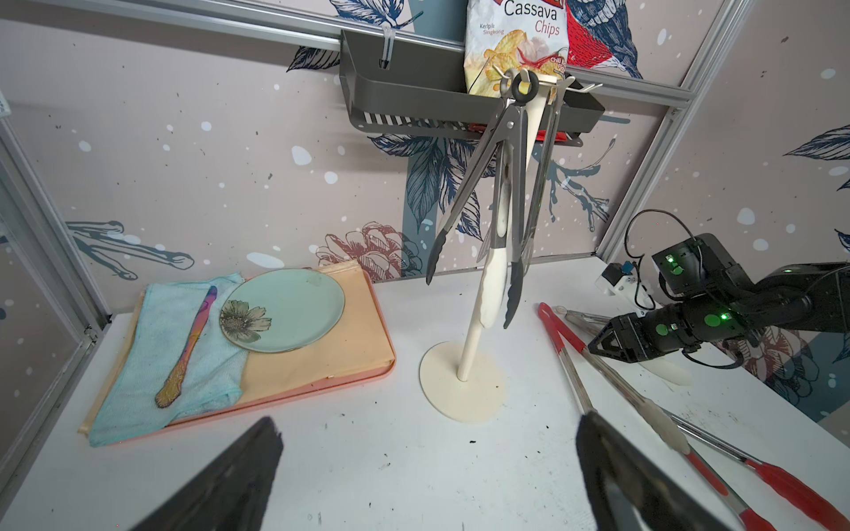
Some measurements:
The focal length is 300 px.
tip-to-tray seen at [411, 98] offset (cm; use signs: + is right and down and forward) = [-1, -9, 34]
